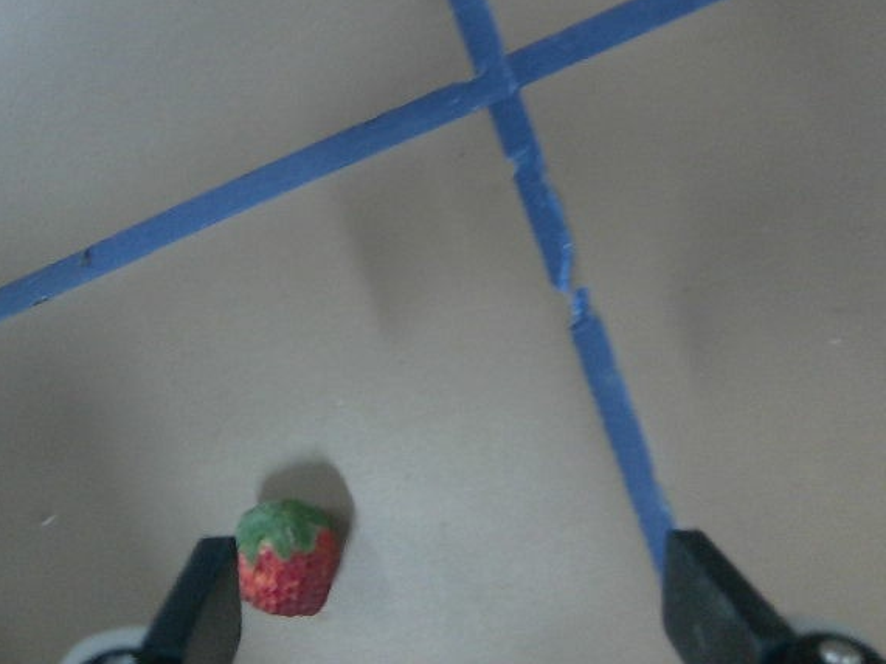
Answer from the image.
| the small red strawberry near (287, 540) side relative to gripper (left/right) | left |
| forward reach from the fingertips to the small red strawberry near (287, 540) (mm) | 47 |
